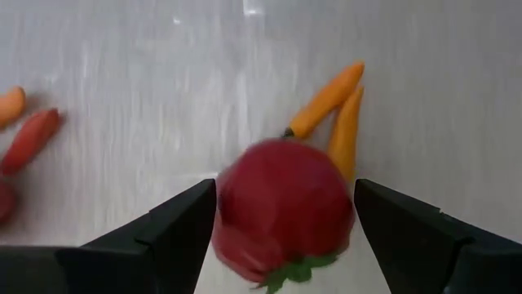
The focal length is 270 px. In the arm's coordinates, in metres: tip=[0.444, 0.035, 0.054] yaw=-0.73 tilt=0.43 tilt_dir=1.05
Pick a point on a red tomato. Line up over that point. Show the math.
Red tomato: at (284, 207)
Where the gripper would land: (287, 195)
Gap right in the image ~ -0.001 m
Gap up in the image ~ -0.003 m
Image right, in the arm's axes = (cos(yaw), sin(yaw)) = (cos(-0.73), sin(-0.73)) = (0.745, -0.667)
Image up, in the arm's axes = (-sin(yaw), cos(yaw)) = (0.667, 0.745)
Move = gap right * image right + gap up * image up = -0.001 * (0.745, -0.667) + (-0.003) * (0.667, 0.745) = (-0.003, -0.002) m
New position = tip + move = (0.444, 0.035) + (-0.003, -0.002) = (0.441, 0.033) m
Length of the move = sqrt((-0.003)**2 + (-0.002)**2) = 0.004 m
Lined up already (within 0.02 m)? 0.004 < 0.02, so yes
